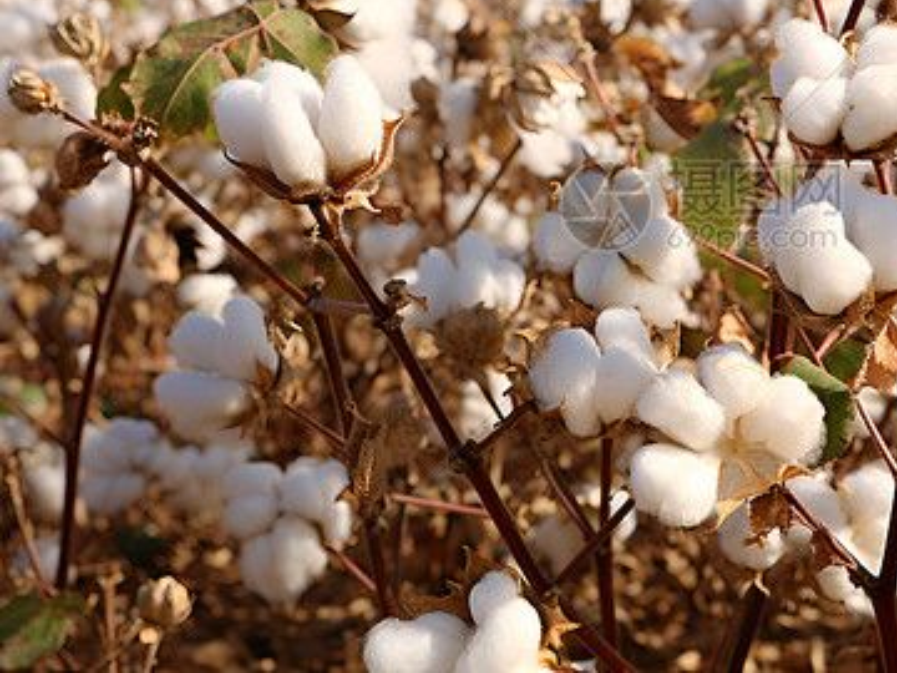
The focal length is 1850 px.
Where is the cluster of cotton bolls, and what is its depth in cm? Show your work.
Pixel: (683, 407)
Endpoints: (536, 360), (811, 462)
Span in the image = √((811 − 536)² + (462 − 360)²) = 293 px
Actual span ≈ 8.0 cm
Distance = focal length × actual span ÷ span in the image = 1850 × 8.0 ÷ 293 = 50.5 cm
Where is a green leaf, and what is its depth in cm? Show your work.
Pixel: (220, 61)
Endpoints: (133, 98), (315, 21)
Span in the image = √((315 − 133)² + (98 − 21)²) = 198 px
Actual span ≈ 7.0 cm
Distance = focal length × actual span ÷ span in the image = 1850 × 7.0 ÷ 198 = 65.4 cm
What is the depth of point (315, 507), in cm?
78.9
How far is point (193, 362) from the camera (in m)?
0.67
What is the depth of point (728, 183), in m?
0.67
